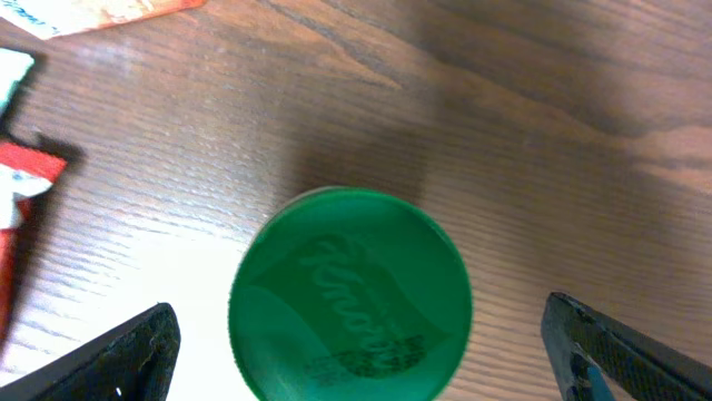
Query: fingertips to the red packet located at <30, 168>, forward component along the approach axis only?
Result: 6.4 cm from the fingertips.
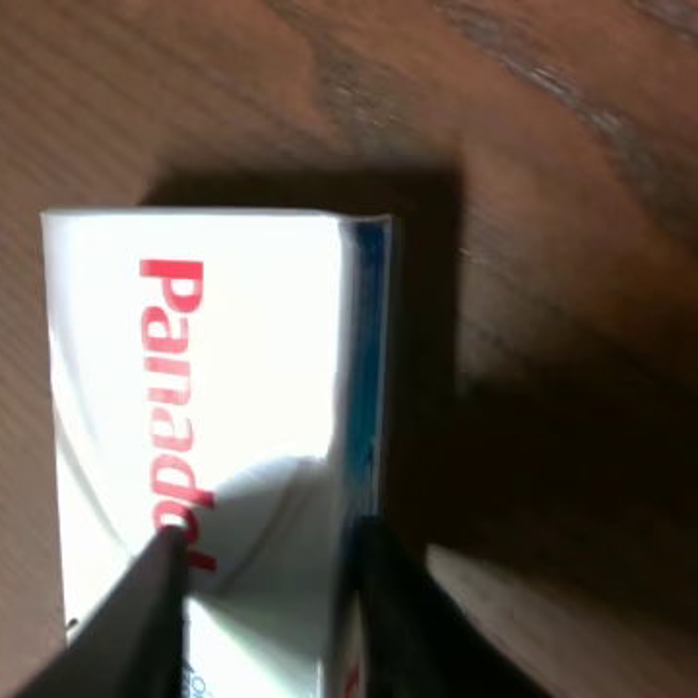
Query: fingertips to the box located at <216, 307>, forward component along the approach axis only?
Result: 0.8 cm from the fingertips.
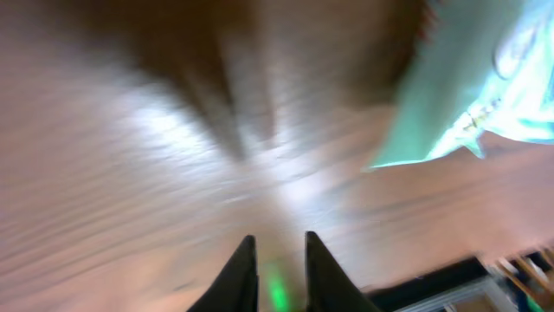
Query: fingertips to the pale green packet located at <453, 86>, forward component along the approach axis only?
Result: 3.6 cm from the fingertips.
